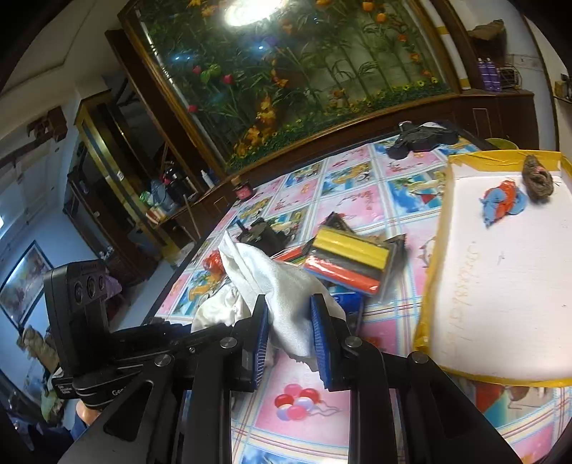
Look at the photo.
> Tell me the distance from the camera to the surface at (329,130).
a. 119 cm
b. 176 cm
a
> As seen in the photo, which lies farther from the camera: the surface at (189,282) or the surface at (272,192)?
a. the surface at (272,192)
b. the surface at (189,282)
a
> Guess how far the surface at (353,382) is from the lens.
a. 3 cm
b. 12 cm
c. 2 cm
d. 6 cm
d
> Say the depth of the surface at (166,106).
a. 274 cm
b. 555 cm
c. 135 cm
c
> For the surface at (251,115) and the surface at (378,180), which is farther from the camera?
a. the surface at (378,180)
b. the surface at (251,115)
b
